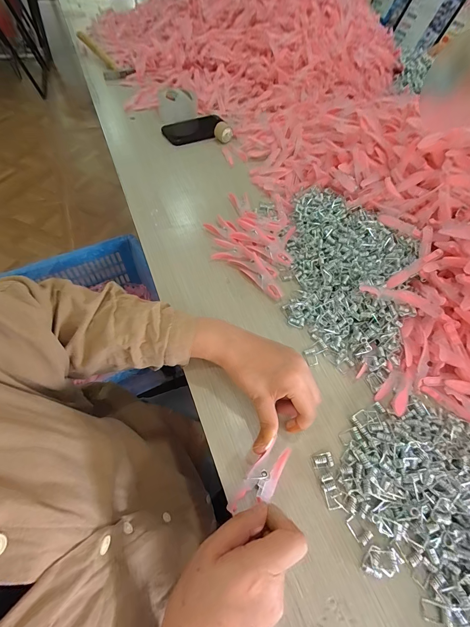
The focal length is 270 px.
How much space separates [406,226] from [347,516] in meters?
0.381

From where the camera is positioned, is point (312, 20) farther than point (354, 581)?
Yes

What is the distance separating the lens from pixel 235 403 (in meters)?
0.317

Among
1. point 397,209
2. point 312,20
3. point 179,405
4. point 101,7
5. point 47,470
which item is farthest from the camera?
point 101,7

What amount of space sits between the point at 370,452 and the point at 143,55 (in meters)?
1.065

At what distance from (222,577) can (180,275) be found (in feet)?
1.129

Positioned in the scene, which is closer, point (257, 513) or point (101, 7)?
point (257, 513)

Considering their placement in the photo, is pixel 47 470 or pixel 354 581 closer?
pixel 47 470

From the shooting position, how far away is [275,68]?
0.733 meters

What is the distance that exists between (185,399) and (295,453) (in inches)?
10.11

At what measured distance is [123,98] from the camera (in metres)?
0.692

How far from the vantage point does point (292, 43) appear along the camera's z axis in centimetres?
73.0

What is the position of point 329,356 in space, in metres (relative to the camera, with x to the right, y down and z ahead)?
(0.124, 0.056, 0.359)

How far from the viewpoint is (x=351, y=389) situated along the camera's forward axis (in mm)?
338

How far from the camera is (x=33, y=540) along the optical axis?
16.2cm

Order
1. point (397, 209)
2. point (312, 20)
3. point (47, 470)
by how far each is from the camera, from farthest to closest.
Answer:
point (312, 20) → point (397, 209) → point (47, 470)

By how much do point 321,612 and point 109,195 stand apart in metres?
1.667

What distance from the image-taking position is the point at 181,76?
2.462ft

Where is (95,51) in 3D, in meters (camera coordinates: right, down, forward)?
(-0.419, -0.783, 0.815)

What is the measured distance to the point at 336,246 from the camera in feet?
1.387

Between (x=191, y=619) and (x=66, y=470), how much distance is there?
131 mm

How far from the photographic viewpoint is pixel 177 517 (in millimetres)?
330

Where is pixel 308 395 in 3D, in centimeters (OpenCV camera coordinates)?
(7.2, 8.0, 26.8)
